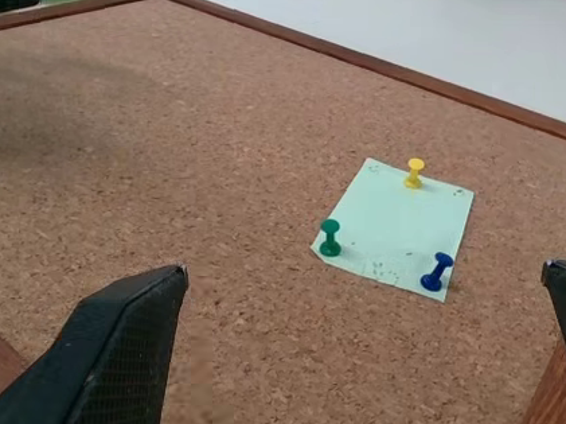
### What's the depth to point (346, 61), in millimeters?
That's 339 mm.

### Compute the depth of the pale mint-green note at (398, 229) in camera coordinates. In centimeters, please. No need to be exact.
The pale mint-green note at (398, 229) sits about 20 cm away.

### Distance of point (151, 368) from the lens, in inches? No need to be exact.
It's roughly 3 in from the lens.

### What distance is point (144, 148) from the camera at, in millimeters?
Close to 234 mm.

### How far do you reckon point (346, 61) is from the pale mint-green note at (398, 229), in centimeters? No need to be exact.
They're about 17 cm apart.

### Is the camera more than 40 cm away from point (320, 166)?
no

